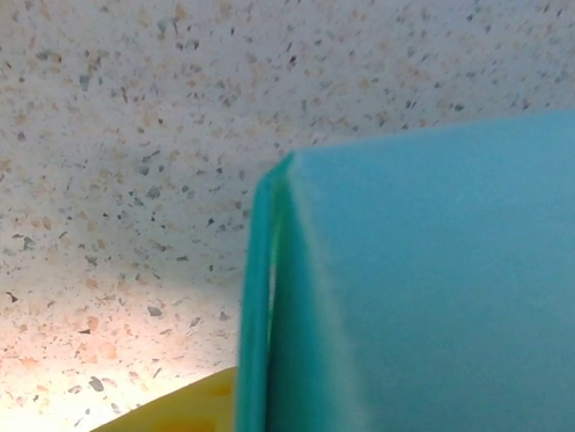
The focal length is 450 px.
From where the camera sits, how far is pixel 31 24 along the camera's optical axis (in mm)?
118

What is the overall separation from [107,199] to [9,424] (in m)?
0.068

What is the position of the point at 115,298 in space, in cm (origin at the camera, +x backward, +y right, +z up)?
(-12.8, -5.0, -2.4)

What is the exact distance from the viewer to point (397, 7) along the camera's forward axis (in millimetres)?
155

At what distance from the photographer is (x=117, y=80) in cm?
12.6

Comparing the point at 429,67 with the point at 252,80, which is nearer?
the point at 252,80

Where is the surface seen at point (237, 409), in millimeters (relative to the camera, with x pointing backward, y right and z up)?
(-71, -8, -31)

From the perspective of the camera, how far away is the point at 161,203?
0.131 meters

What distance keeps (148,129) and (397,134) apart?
3.27 inches

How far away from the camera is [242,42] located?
13.8 cm

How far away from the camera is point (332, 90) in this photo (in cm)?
14.8

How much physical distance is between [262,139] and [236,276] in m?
0.043

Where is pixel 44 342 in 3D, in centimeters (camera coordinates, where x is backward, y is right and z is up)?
(-12.2, -6.8, -3.5)

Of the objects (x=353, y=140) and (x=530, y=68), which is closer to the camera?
(x=353, y=140)

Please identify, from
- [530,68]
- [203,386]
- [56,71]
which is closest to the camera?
[203,386]

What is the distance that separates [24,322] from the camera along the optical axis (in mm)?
120

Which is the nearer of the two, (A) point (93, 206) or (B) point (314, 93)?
(A) point (93, 206)

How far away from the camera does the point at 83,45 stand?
0.401 feet

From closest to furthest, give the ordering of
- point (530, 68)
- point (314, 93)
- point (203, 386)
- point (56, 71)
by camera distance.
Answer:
point (203, 386)
point (56, 71)
point (314, 93)
point (530, 68)

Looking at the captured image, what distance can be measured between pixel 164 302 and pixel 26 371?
4.2 centimetres

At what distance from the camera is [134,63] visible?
12.7cm
